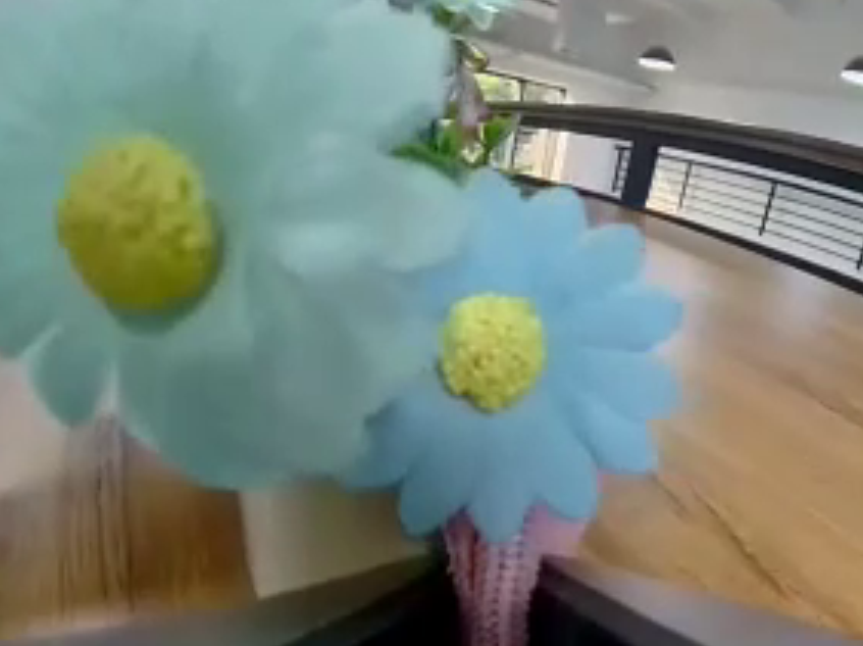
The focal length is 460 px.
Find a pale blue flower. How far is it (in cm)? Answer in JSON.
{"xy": [576, 424], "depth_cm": 9.2}
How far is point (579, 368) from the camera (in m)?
0.09
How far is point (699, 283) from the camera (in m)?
0.52
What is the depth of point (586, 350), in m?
0.10
